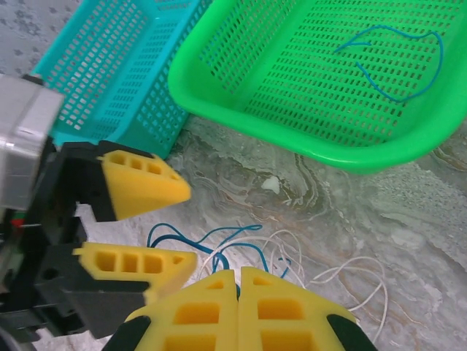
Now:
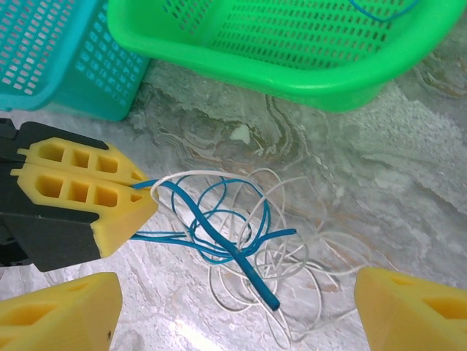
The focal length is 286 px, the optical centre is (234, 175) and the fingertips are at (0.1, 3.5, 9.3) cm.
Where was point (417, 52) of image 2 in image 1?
[432, 142]
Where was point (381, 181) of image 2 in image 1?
[397, 238]
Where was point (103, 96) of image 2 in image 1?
[152, 141]
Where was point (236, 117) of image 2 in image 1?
[267, 169]
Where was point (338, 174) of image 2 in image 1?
[358, 228]
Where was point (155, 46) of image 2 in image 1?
[203, 107]
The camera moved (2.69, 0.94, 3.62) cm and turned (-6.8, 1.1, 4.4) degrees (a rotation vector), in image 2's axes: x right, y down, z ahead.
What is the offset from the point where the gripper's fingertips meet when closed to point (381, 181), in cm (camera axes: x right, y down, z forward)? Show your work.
Same point in image 1: (397, 238)
Lens distortion: small
Corrected for the turn = (397, 238) rotated by (6.8, -1.1, -4.4) degrees = (390, 191)
Shift in y = 191 - 181 = 10 px
Pixels from centre = 191 - 175 = 16 px
Depth = (focal length × move down - pixels from centre × move ahead) / shift = (286 × 0.94 - 16 × 3.62) / 10 = (268.84 - 57.92) / 10 = 210.92 / 10 = 21.1 cm
Right of the camera = (x - centre x) × depth / focal length = (381 - 234) × 21.1 / 286 = 10.8 cm
Down from the camera = (y - centre y) × depth / focal length = (181 - 175) × 21.1 / 286 = 0.4 cm
From the fingertips = (right, down, depth) - fingertips = (10.8, 0.4, 21.1) - (0.1, 3.5, 9.3) = (10.7, -3.1, 11.8) cm
Between the fingers? no
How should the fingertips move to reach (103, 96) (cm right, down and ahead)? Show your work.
Same point in image 1: (152, 141)
Lens distortion: small
Corrected for the turn = (152, 141) rotated by (6.8, -1.1, -4.4) degrees = (141, 112)
Shift in x = 141 - 103 = 38 px
Pixels from centre = 141 - 234 = -93 px
Depth = (focal length × move right - pixels from centre × move ahead) / shift = (286 × 2.69 - (-93) × 3.62) / 38 = (769.34 - (-336.66)) / 38 = 1106 / 38 = 29.1 cm
Right of the camera = (x - centre x) × depth / focal length = (103 - 234) × 29.1 / 286 = -13.3 cm
Down from the camera = (y - centre y) × depth / focal length = (96 - 175) × 29.1 / 286 = -8.0 cm
From the fingertips = (right, down, depth) - fingertips = (-13.3, -8.0, 29.1) - (0.1, 3.5, 9.3) = (-13.4, -11.5, 19.8) cm
Between the fingers? no
